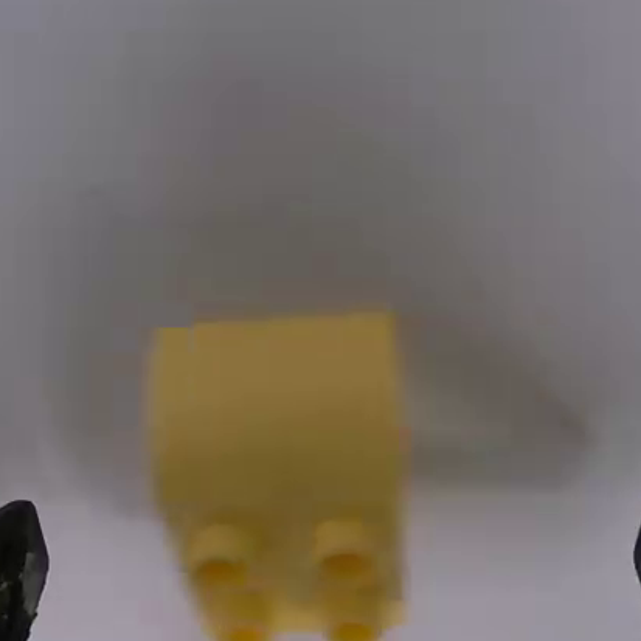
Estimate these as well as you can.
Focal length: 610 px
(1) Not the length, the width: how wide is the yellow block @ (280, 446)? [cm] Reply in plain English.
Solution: Maybe 3.2 cm.
